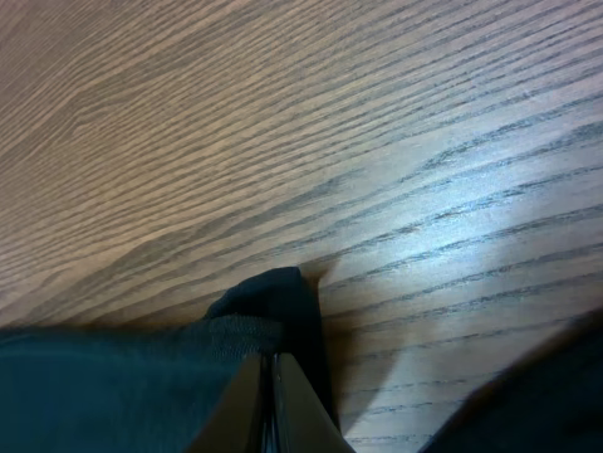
From where the picture was taken, the spot at (34,61) is about 26.3 cm away.
From the viewpoint of this photo, the spot at (231,115) is 18.8 cm away.
The spot at (501,79) and the spot at (289,213) differ in depth, and the closer of them is the spot at (501,79).
The spot at (216,59) sits 19.3 cm from the camera.
